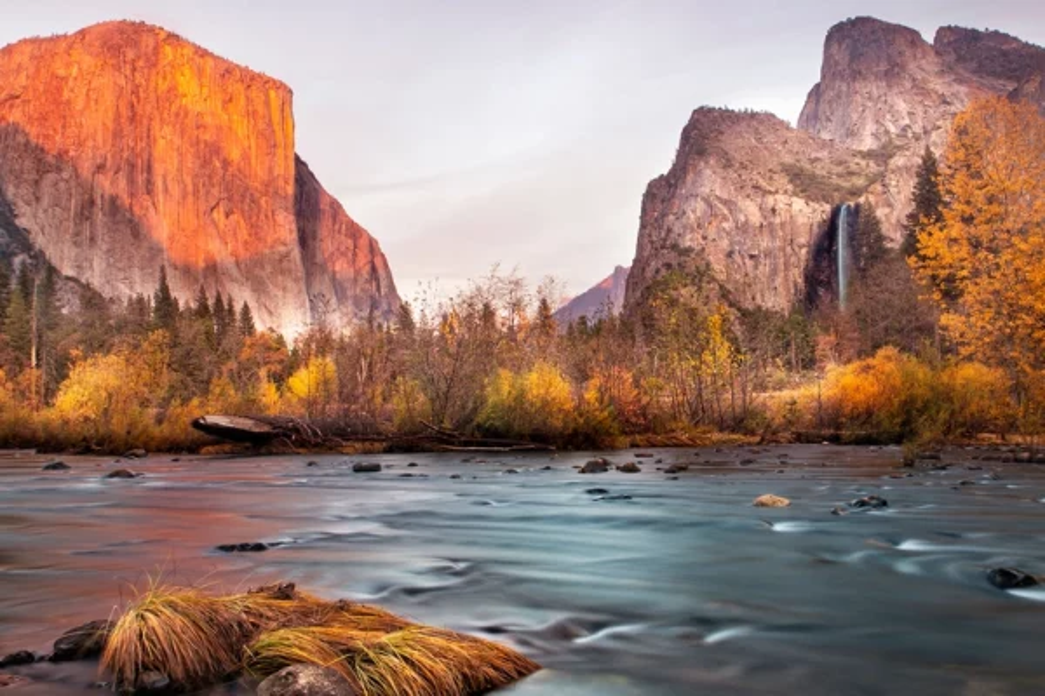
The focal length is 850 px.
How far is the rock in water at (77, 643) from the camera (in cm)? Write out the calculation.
Opposite edges: (49, 659), (112, 621)
Actual size ≈ 41.3 cm
Size in the image = √((112 − 49)² + (659 − 621)²) = 74 px
Distance from the camera = focal length × actual size ÷ size in the image = 850 × 41.3 ÷ 74 = 474.4 cm
